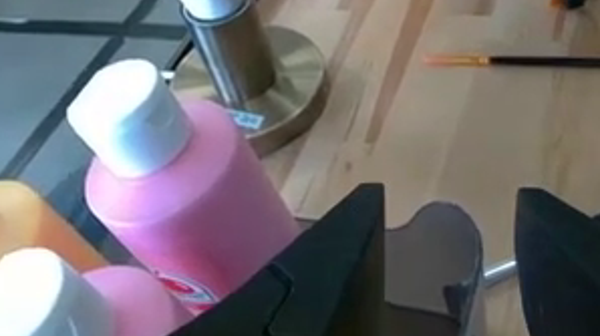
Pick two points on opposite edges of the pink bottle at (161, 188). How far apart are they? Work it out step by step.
Real span ≈ 4.7 cm
Opposite edges: (115, 235), (232, 119)
Apparent span = √((232 - 115)² + (235 - 119)²) = 165 px
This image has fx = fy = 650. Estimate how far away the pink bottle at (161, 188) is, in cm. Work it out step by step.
Depth = focal length × real span / apparent span = 650 × 4.7 / 165 = 18.5 cm
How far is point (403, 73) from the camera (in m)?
0.404
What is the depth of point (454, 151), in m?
0.351
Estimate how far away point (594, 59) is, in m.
0.369
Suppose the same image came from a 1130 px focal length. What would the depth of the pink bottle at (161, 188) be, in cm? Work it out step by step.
Depth = focal length × real span / apparent span = 1130 × 4.7 / 165 = 32.2 cm
